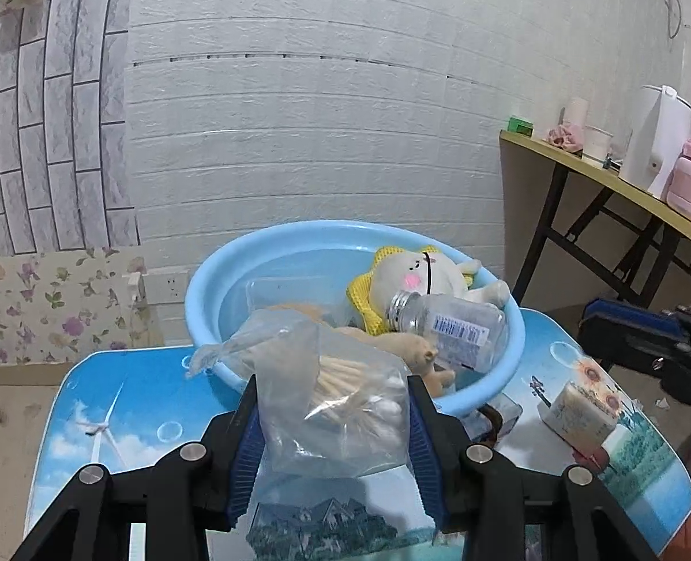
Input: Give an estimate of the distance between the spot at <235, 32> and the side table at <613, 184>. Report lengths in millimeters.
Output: Around 787 millimeters.
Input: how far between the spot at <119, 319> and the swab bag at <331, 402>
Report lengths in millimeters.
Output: They're about 899 millimeters apart.
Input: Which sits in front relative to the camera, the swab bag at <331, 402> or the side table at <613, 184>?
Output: The swab bag is closer.
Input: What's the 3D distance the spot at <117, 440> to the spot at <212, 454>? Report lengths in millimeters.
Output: Roughly 219 millimeters.
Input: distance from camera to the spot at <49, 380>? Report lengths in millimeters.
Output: About 777 millimeters.
